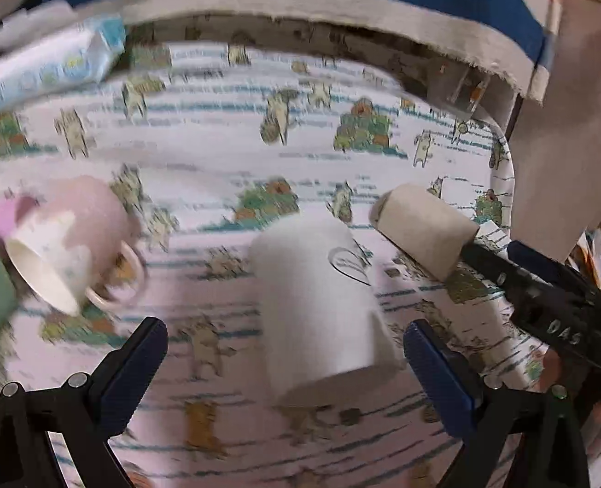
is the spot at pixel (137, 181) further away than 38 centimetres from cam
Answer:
No.
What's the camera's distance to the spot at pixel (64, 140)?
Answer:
~18.2 centimetres.
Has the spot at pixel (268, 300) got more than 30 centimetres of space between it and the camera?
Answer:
No.
